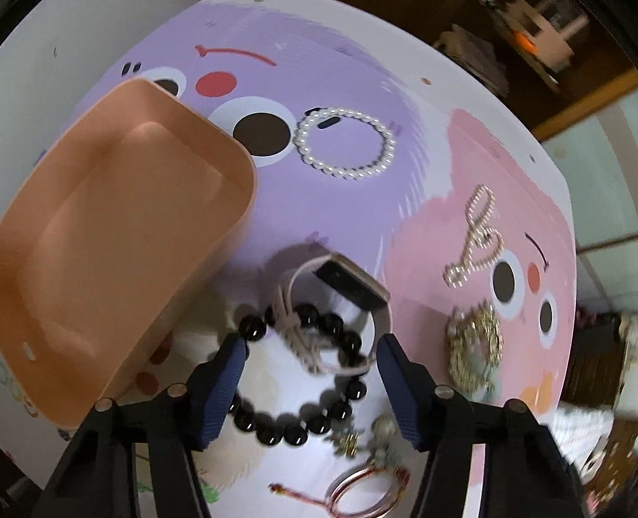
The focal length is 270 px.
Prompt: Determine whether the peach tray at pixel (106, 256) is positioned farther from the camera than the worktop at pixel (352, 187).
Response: No

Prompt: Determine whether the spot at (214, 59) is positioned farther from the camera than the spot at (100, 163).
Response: Yes

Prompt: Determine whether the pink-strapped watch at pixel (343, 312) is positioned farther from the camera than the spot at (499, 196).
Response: No

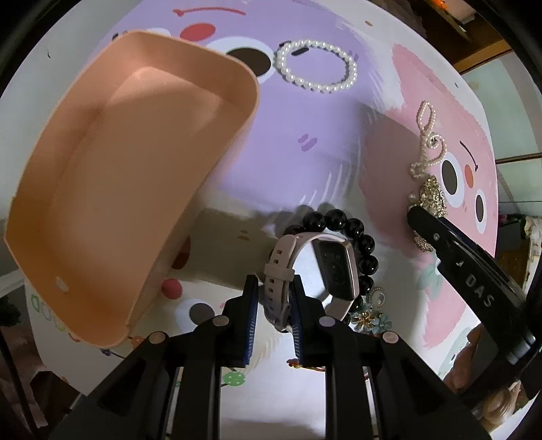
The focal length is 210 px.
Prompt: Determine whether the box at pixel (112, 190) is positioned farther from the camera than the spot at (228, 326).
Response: Yes

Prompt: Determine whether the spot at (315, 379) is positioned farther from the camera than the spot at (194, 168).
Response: Yes

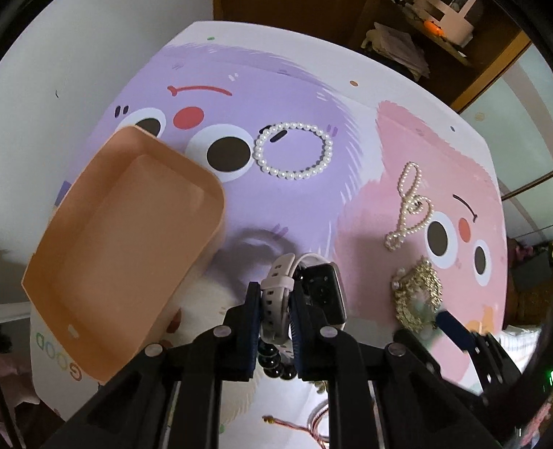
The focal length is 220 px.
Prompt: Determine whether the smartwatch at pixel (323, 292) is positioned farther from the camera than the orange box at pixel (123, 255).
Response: No

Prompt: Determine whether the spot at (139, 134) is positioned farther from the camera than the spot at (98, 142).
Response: No

